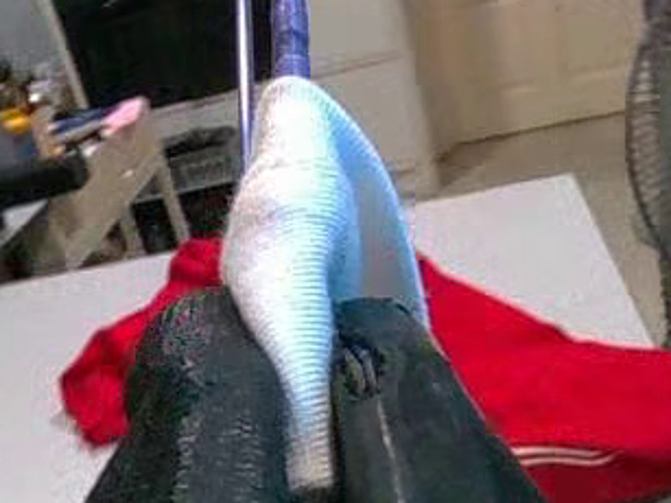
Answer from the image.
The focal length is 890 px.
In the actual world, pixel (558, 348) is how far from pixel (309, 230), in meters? Around 0.502 meters, point to point.
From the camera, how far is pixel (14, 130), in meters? Somewhere near 1.322 meters.
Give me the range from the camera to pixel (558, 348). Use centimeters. I'd estimate 56.0 centimeters.
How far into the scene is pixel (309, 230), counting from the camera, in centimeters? Approximately 8.1 centimeters.
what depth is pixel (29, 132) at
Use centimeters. I'd say 136.0 centimeters.
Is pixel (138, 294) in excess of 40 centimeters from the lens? yes
